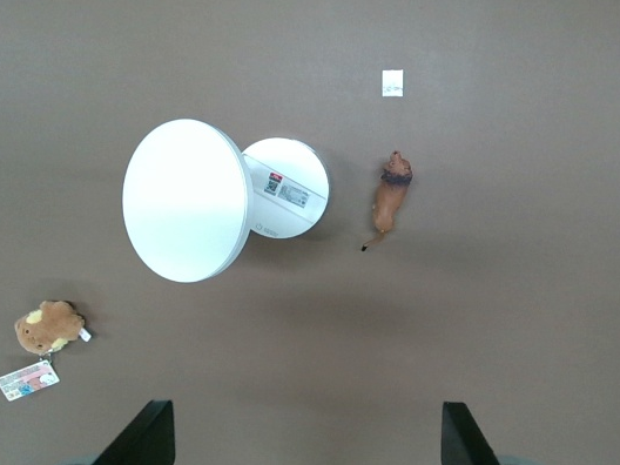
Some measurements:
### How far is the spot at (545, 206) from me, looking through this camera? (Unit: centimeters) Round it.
54 cm

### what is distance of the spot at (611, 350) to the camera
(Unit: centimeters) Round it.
56 cm

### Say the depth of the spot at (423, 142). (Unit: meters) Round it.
0.54 m

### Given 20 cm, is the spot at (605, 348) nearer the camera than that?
nope

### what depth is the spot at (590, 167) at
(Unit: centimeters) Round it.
52 cm

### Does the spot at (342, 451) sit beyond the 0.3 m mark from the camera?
yep

